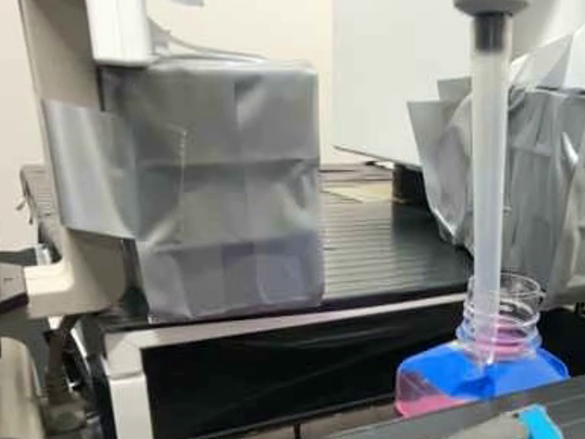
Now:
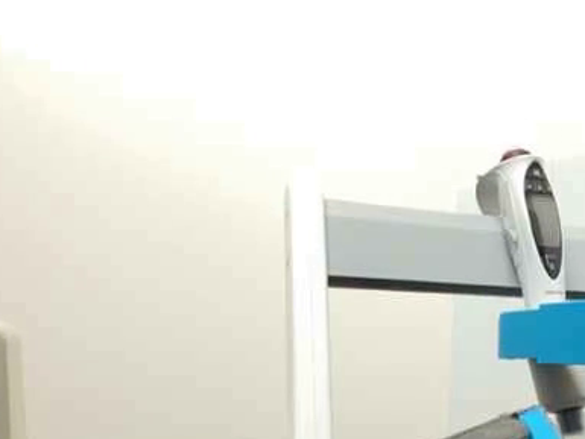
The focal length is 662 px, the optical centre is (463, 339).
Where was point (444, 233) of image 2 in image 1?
out of view
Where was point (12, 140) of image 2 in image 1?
out of view
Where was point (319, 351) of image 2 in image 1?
out of view
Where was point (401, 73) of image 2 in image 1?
out of view
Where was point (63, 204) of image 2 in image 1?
out of view
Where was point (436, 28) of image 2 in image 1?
out of view
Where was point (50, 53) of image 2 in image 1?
out of view
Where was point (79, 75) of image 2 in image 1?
out of view
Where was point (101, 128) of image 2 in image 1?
out of view
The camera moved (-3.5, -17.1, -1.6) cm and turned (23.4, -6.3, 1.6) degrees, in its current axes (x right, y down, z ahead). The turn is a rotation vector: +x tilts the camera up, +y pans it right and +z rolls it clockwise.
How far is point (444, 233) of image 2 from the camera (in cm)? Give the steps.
Match in image 1: out of view, so can't triangulate
Estimated depth ≈ 42.3 cm
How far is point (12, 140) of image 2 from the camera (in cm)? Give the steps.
Match in image 1: out of view, so can't triangulate
Estimated depth ≈ 96.9 cm
